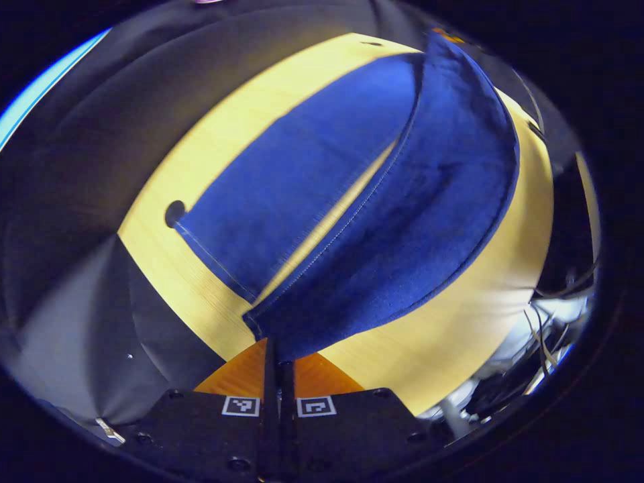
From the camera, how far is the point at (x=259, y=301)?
18.5 centimeters.
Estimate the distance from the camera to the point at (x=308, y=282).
The point at (x=308, y=282) sits about 18.1 centimeters away.
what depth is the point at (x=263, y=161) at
Approximately 19.5 centimeters.
